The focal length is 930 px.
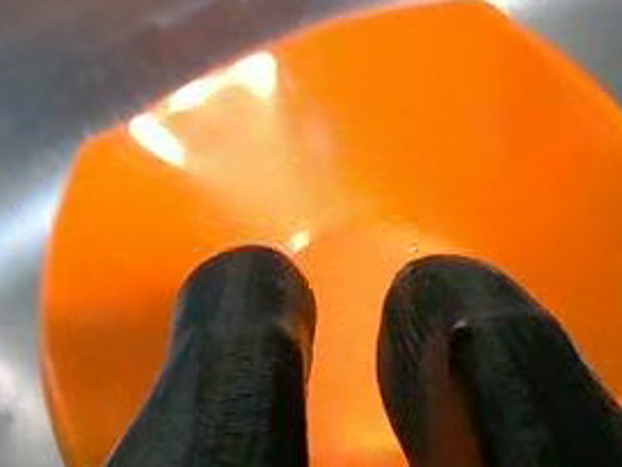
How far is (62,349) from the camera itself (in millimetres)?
286

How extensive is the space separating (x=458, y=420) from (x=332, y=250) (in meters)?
0.235

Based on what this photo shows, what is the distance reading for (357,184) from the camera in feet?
1.023

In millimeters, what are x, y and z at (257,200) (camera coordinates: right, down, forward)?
(-19, -12, 318)

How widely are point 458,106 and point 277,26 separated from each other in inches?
3.70

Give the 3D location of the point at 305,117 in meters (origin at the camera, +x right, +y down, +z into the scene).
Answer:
(-0.002, -0.040, 0.314)

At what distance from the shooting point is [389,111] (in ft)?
1.006

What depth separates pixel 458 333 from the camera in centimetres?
8.0

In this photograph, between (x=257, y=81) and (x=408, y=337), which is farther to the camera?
(x=257, y=81)

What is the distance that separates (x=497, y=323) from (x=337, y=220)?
0.234m

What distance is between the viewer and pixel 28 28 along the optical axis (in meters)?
0.328

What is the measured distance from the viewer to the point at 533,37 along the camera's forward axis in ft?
0.935

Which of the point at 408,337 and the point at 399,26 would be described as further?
the point at 399,26

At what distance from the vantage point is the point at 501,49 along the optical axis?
288mm

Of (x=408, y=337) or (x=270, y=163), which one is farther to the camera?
(x=270, y=163)

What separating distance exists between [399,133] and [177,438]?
24.8 centimetres

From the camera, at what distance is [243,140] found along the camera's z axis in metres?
0.318

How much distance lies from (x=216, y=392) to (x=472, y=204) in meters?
0.232

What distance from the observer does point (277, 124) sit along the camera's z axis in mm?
316

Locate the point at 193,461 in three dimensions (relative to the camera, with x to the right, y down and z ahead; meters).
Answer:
(-0.008, 0.016, 0.064)

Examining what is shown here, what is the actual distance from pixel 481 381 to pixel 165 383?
2.5 cm
